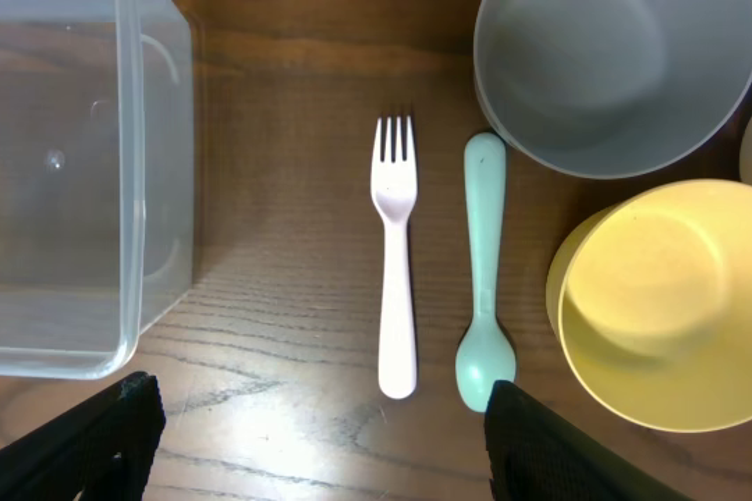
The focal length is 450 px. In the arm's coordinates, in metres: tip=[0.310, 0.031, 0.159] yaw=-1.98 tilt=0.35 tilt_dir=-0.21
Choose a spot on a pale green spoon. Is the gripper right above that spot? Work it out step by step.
Pale green spoon: at (483, 361)
Going straight down, the gripper lands at: (340, 283)
Offset right in the picture ≈ 0.083 m
Offset up in the picture ≈ -0.043 m
Picture right, in the arm's axes = (cos(yaw), sin(yaw)) = (cos(-1.98), sin(-1.98)) = (-0.398, -0.917)
Picture up, in the arm's axes = (-sin(yaw), cos(yaw)) = (0.917, -0.398)
Move = offset right × picture right + offset up × picture up = 0.083 × (-0.398, -0.917) + (-0.043) × (0.917, -0.398) = (-0.072, -0.059) m
Goal = tip + move = (0.310, 0.031) + (-0.072, -0.059) = (0.238, -0.028) m
Distance to move = √((-0.072)² + (-0.059)²) = 0.093 m
Lined up (within 0.02 m)? 0.093 ≥ 0.02, so no
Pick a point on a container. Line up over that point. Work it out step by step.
Container: at (35, 145)
Going straight down, the gripper lands at: (340, 283)
Offset right in the picture ≈ -0.185 m
Offset up in the picture ≈ 0.082 m
Picture right, in the arm's axes = (cos(yaw), sin(yaw)) = (cos(-1.98), sin(-1.98)) = (-0.398, -0.917)
Picture up, in the arm's axes = (-sin(yaw), cos(yaw)) = (0.917, -0.398)
Move = offset right × picture right + offset up × picture up = -0.185 × (-0.398, -0.917) + 0.082 × (0.917, -0.398) = (0.149, 0.137) m
Goal = tip + move = (0.310, 0.031) + (0.149, 0.137) = (0.459, 0.168) m
Distance to move = √(0.149² + 0.137²) = 0.202 m
Already lined up (within 0.02 m)? 0.202 ≥ 0.02, so no
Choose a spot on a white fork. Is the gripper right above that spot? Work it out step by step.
White fork: at (394, 171)
Going straight down, the gripper lands at: (340, 283)
Offset right in the picture ≈ 0.030 m
Offset up in the picture ≈ 0.064 m
Picture right, in the arm's axes = (cos(yaw), sin(yaw)) = (cos(-1.98), sin(-1.98)) = (-0.398, -0.917)
Picture up, in the arm's axes = (-sin(yaw), cos(yaw)) = (0.917, -0.398)
Move = offset right × picture right + offset up × picture up = 0.030 × (-0.398, -0.917) + 0.064 × (0.917, -0.398) = (0.047, -0.053) m
Goal = tip + move = (0.310, 0.031) + (0.047, -0.053) = (0.357, -0.022) m
Distance to move = √(0.047² + (-0.053)²) = 0.071 m
Lined up (within 0.02 m)? 0.071 ≥ 0.02, so no
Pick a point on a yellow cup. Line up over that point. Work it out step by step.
Yellow cup: at (658, 276)
Going straight down, the gripper lands at: (340, 283)
Offset right in the picture ≈ 0.177 m
Offset up in the picture ≈ 0.007 m
Picture right, in the arm's axes = (cos(yaw), sin(yaw)) = (cos(-1.98), sin(-1.98)) = (-0.398, -0.917)
Picture up, in the arm's axes = (-sin(yaw), cos(yaw)) = (0.917, -0.398)
Move = offset right × picture right + offset up × picture up = 0.177 × (-0.398, -0.917) + 0.007 × (0.917, -0.398) = (-0.064, -0.165) m
Goal = tip + move = (0.310, 0.031) + (-0.064, -0.165) = (0.246, -0.134) m
Distance to move = √((-0.064)² + (-0.165)²) = 0.177 m
Already lined up (within 0.02 m)? 0.177 ≥ 0.02, so no
